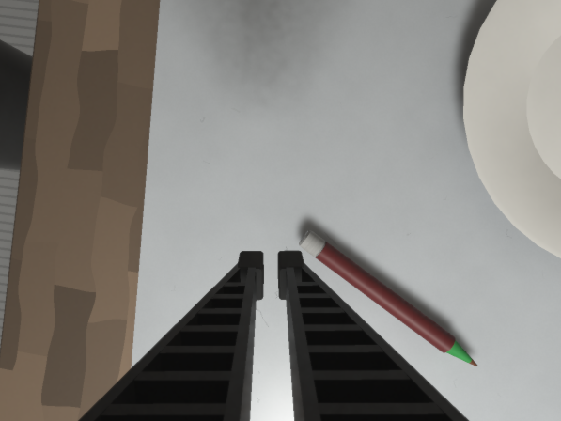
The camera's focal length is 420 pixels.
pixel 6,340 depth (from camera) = 24.8 centimeters.
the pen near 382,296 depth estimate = 23.1 centimeters.
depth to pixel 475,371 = 24.2 centimeters.
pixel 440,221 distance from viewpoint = 23.9 centimeters.
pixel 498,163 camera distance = 22.4 centimeters.
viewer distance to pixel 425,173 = 23.8 centimeters.
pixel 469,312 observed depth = 24.1 centimeters.
